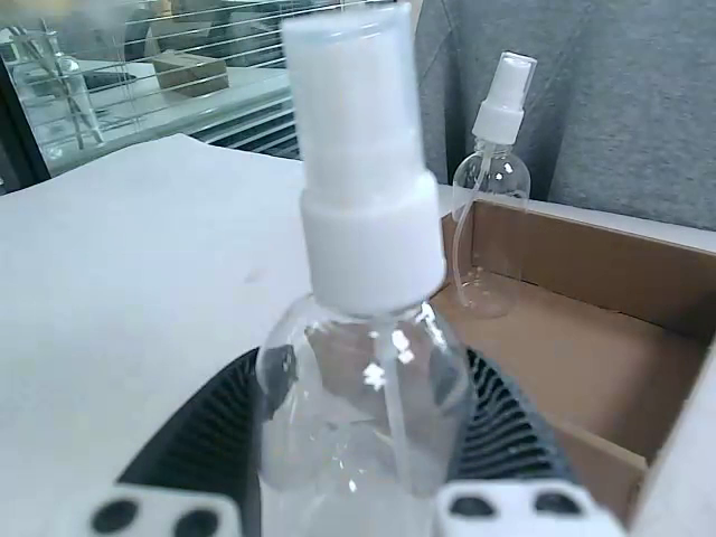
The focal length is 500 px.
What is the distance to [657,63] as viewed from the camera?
14.91 inches

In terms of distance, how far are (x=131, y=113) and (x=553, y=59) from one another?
0.612 meters

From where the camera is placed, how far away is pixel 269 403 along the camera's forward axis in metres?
0.106

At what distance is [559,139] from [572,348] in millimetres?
249

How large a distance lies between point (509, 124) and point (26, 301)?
1.235ft

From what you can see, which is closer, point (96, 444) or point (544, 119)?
point (96, 444)

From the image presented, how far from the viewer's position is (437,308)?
1.135ft

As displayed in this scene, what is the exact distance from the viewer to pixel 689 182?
39.5 cm

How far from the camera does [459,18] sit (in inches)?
19.83

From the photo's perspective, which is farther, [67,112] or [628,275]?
[67,112]

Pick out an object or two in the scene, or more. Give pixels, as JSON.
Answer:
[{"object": "bottle", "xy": [364, 391]}]

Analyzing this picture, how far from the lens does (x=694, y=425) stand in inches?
9.80

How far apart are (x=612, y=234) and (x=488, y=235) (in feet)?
0.228

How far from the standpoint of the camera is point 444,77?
0.549 m

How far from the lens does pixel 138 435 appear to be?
27.4 cm

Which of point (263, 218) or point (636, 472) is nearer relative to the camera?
point (636, 472)

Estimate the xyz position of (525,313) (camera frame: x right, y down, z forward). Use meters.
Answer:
(0.105, 0.030, 0.332)

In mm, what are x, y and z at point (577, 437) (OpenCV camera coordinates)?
(75, 60, 180)
